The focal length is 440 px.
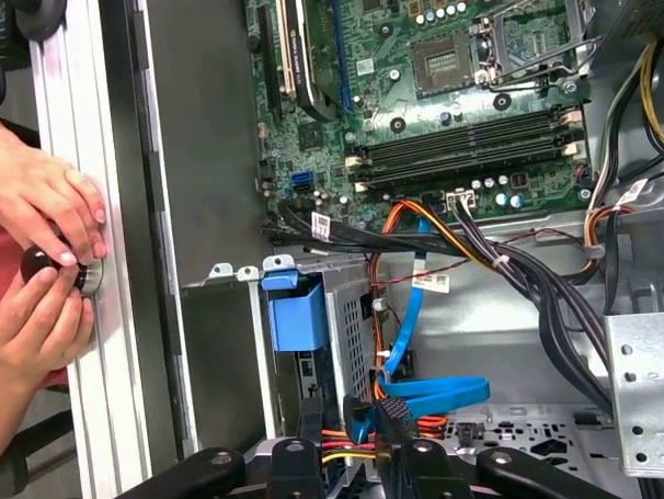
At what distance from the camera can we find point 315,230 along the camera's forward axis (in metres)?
0.289

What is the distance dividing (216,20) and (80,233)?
0.833 feet

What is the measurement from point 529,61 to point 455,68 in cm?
5.1

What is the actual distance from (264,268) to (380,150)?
16.0 cm

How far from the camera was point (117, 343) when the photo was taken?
0.464 meters

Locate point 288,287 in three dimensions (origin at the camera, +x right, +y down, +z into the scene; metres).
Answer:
(-0.021, 0.019, 0.212)

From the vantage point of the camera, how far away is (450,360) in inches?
13.53

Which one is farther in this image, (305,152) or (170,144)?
(305,152)

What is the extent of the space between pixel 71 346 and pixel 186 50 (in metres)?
0.336

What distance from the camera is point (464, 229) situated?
10.82 inches

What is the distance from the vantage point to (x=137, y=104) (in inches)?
8.90

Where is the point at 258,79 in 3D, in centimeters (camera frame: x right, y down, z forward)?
(-6.4, -14.8, 37.6)

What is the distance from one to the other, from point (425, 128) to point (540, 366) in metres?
0.196

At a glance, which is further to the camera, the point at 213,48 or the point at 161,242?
the point at 213,48

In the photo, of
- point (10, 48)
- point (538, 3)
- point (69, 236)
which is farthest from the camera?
point (10, 48)

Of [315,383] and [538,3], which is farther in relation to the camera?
[538,3]

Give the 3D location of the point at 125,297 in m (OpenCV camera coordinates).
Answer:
(-0.222, 0.052, 0.461)

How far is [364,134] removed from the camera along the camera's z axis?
0.345 metres

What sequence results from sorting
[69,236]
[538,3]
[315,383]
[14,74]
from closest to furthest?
1. [315,383]
2. [538,3]
3. [69,236]
4. [14,74]

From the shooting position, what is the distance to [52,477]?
1.397 metres

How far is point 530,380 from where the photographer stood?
12.73 inches

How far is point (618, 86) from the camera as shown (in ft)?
0.962

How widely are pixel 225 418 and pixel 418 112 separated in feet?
0.843
